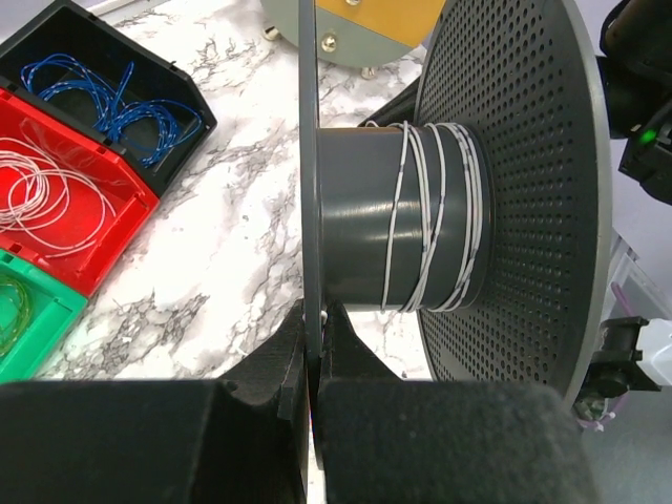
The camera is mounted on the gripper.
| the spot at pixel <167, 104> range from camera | 18.7 in |
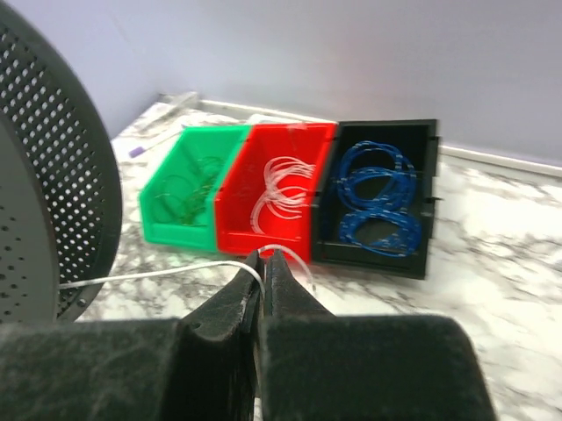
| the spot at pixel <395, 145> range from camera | 16.7 in |
